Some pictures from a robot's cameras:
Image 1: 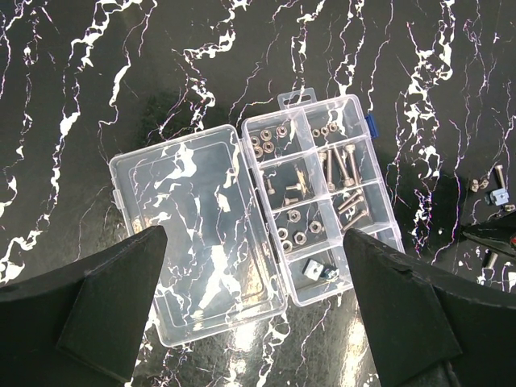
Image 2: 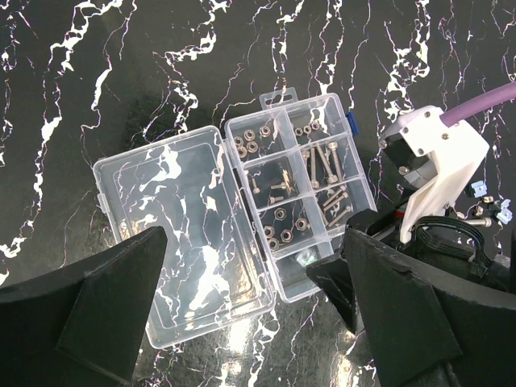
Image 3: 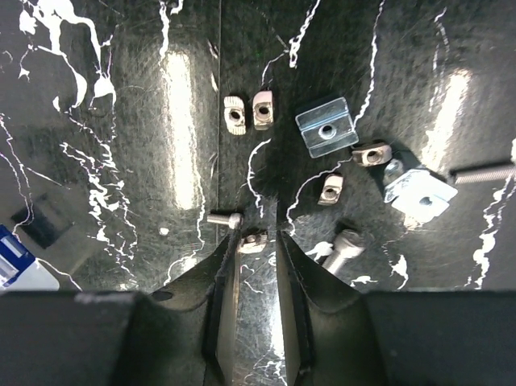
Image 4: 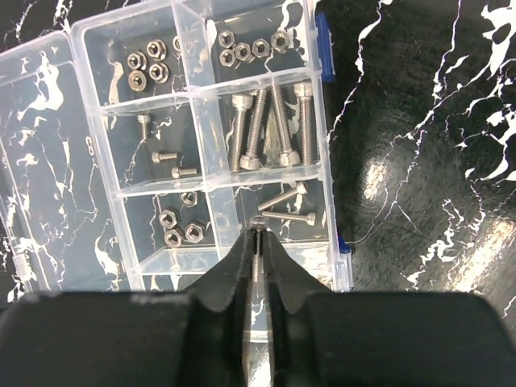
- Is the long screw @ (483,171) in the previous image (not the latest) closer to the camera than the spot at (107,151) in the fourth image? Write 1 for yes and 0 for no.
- 1
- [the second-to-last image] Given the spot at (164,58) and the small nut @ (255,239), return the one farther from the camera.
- the small nut @ (255,239)
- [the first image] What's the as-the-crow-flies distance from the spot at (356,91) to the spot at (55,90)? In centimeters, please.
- 33.9 cm
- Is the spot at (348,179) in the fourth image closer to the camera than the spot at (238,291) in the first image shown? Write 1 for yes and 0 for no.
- 1
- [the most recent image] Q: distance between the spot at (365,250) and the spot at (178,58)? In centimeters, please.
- 17.1 cm
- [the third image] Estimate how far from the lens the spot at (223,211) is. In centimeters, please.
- 15.5 cm
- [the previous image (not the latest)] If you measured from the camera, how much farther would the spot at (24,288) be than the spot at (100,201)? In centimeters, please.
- 3.9 cm
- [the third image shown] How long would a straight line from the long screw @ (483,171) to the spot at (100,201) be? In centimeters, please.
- 17.9 cm
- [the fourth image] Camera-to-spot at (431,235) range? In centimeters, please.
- 18.9 cm
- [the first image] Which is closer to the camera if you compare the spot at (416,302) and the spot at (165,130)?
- the spot at (416,302)
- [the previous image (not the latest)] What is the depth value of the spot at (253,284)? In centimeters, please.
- 17.8 cm
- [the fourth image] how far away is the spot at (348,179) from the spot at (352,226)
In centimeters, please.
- 3.1 cm
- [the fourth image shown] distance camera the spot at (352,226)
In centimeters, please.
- 20.0 cm
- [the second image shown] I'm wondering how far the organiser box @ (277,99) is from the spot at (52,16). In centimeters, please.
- 25.7 cm
